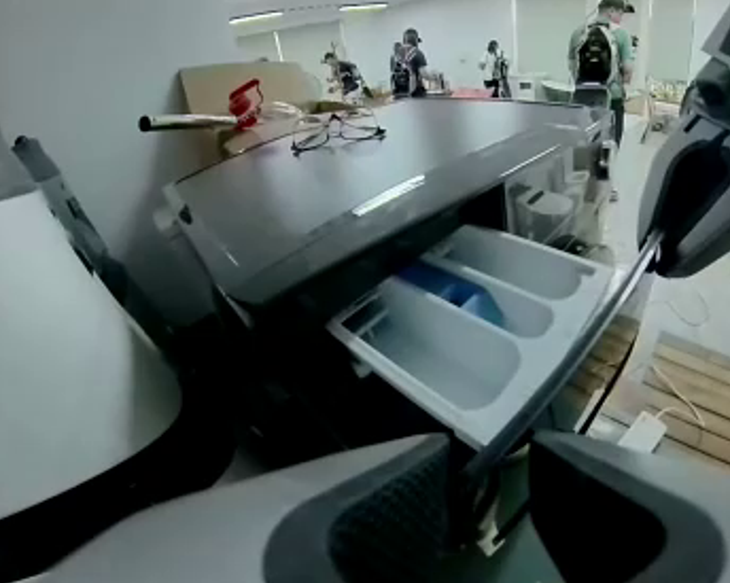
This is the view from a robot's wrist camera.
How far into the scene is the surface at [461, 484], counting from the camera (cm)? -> 10.3
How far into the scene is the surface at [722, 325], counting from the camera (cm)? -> 94.2
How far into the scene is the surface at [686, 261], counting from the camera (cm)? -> 12.1
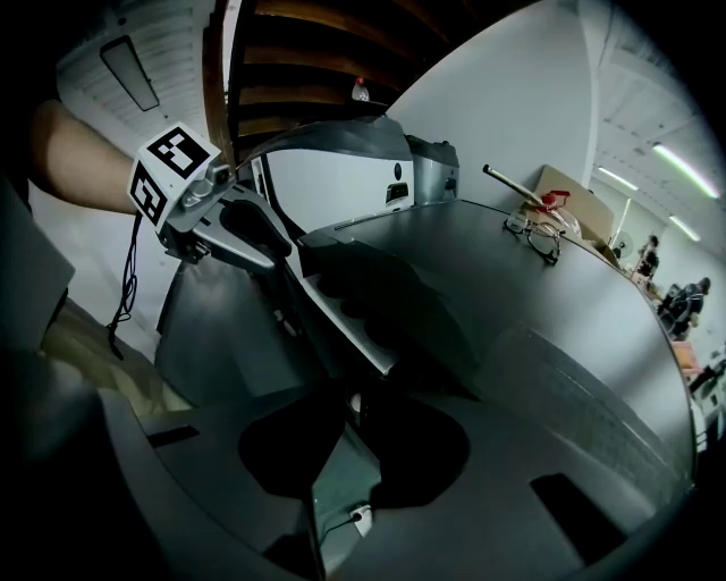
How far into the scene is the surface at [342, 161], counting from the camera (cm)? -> 34.3
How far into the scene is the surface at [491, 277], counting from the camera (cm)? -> 13.9
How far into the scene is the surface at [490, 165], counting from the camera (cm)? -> 85.6
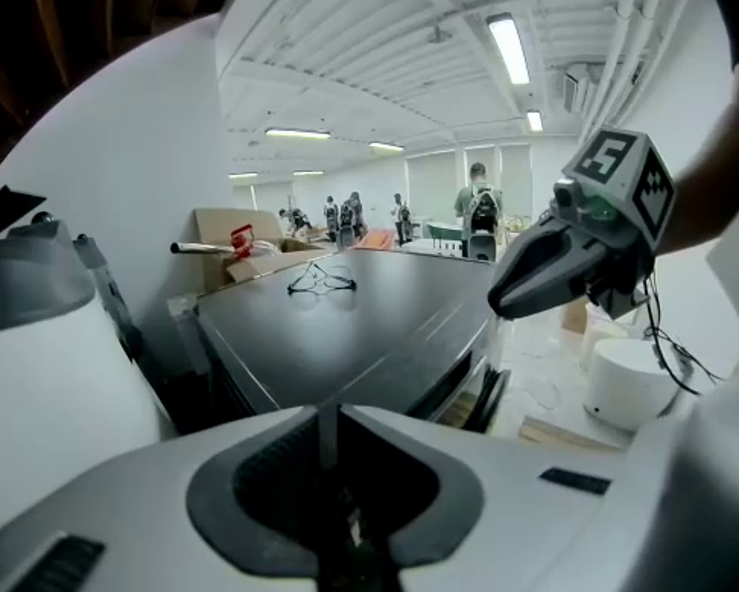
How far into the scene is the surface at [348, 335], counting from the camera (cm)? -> 29.1
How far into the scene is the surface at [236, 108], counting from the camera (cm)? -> 223.9
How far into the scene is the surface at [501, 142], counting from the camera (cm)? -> 461.4
